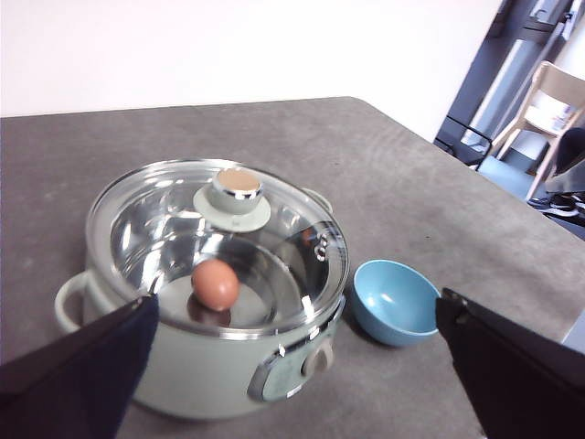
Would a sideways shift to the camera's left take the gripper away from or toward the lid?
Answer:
toward
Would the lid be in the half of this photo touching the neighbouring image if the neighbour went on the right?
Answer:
no
